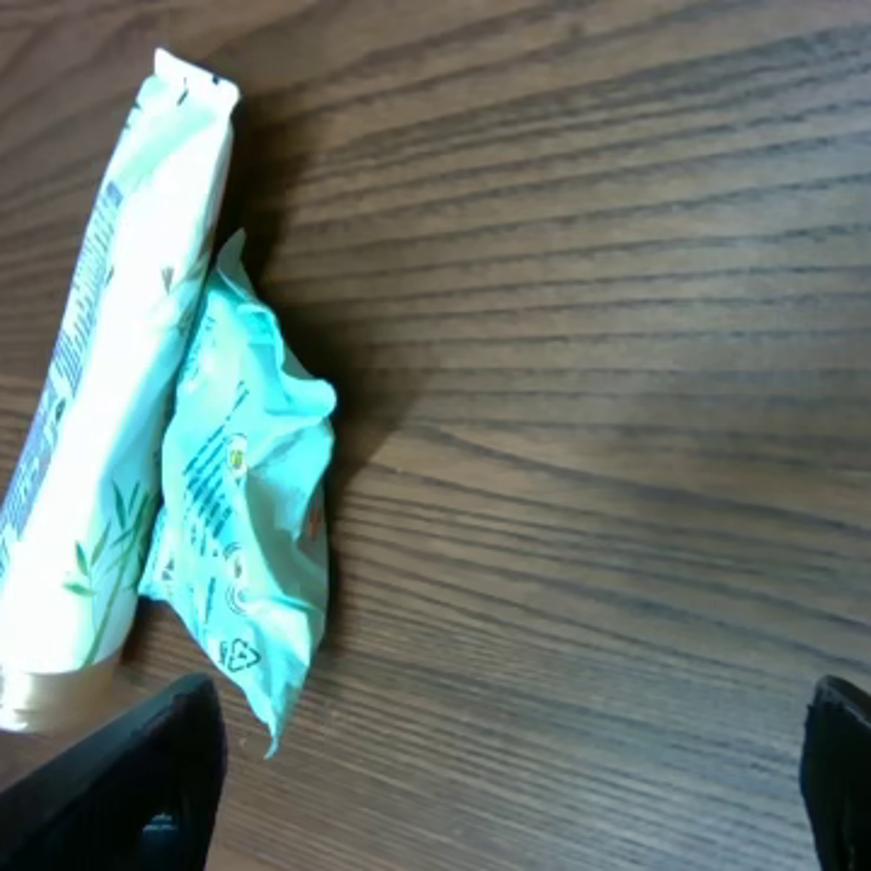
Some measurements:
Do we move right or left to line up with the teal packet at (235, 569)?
Left
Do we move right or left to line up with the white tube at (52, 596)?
Left
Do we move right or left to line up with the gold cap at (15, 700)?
Left
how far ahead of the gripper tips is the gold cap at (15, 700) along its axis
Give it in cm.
11.4 cm
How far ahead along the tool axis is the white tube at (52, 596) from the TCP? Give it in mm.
116 mm
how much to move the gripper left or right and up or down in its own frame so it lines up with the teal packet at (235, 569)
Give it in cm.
Left 7.3 cm, down 4.8 cm
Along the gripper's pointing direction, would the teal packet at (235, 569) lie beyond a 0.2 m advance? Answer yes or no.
No
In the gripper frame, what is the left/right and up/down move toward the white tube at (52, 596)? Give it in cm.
Left 13.6 cm, down 6.8 cm
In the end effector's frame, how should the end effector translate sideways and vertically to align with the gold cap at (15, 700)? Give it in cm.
Left 15.6 cm, down 10.7 cm
